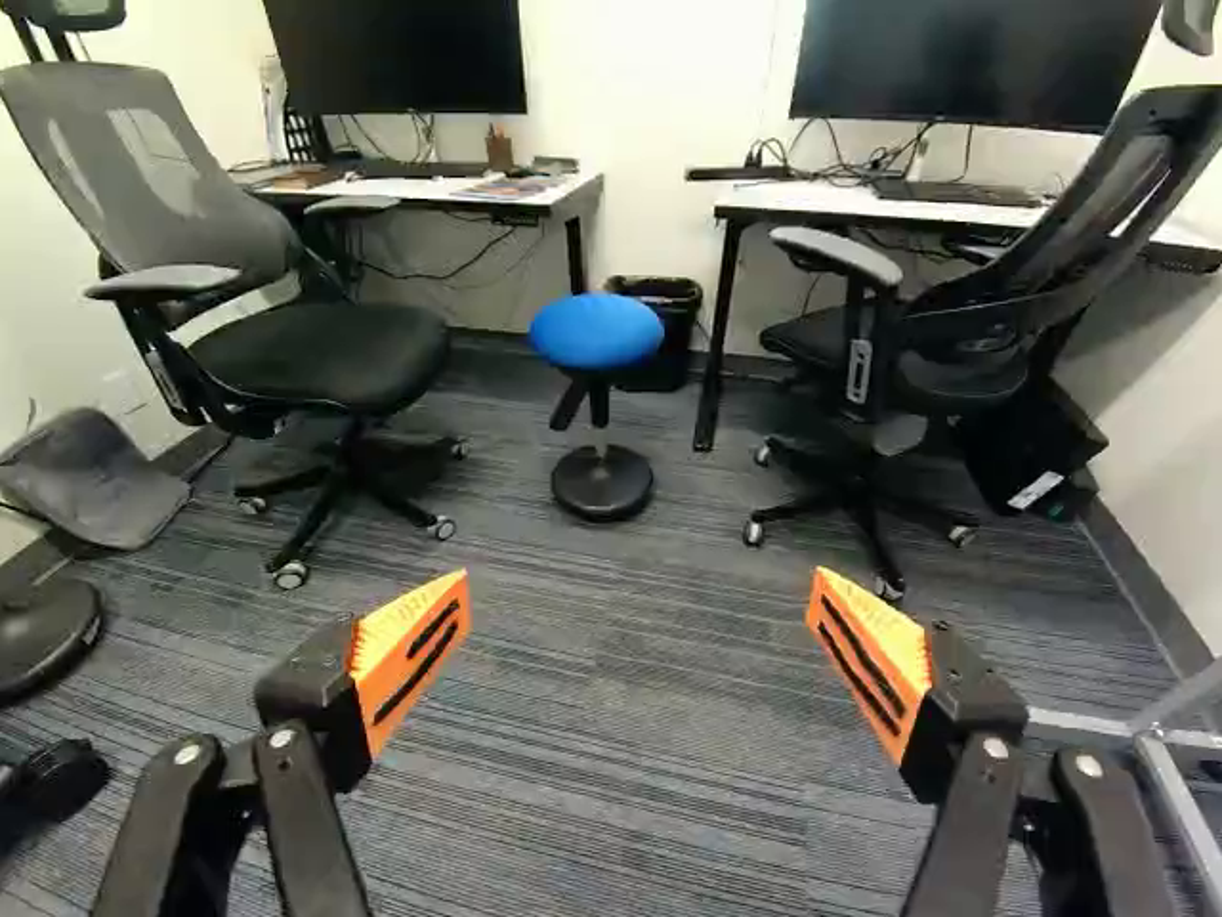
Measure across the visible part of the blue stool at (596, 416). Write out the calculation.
Physical span ≈ 61.2 cm
Endpoints: (596, 293), (596, 520)
Span in the image = 520 − 293 = 227 px
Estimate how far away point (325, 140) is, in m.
1.74
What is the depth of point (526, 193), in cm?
132.3
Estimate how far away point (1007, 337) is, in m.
0.88
